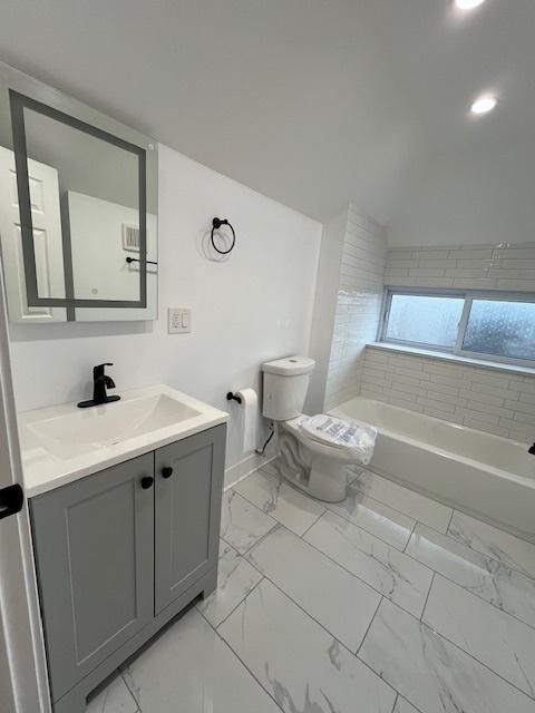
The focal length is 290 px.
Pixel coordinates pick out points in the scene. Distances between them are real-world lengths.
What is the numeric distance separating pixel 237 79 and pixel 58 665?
2.00m

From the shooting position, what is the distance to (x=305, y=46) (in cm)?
107

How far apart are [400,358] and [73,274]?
260cm

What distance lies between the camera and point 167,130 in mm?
1220

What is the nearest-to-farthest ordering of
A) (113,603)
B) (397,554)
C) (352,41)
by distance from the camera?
(113,603)
(352,41)
(397,554)

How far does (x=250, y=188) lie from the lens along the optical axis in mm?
1677

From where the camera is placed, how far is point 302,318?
2346 millimetres

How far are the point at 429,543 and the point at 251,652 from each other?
3.79 feet

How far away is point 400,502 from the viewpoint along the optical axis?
6.63 ft

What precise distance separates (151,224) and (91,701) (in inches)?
67.9

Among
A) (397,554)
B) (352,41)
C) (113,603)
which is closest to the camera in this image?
(113,603)

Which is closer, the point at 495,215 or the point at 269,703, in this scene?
the point at 269,703

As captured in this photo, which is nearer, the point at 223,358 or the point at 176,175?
the point at 176,175

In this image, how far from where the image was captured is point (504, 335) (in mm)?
2465

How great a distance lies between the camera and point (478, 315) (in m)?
2.56

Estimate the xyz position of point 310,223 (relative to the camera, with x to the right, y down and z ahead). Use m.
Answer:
(0.31, -0.97, 2.15)

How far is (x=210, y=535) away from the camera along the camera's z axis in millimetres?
1214

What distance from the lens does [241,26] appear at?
96cm

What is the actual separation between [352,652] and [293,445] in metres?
1.15

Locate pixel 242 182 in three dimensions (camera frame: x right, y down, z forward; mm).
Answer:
(-138, -957, 1613)

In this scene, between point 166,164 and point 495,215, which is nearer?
point 166,164

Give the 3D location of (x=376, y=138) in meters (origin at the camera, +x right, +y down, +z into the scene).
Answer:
(0.59, -1.19, 1.60)

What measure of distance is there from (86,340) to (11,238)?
403 millimetres
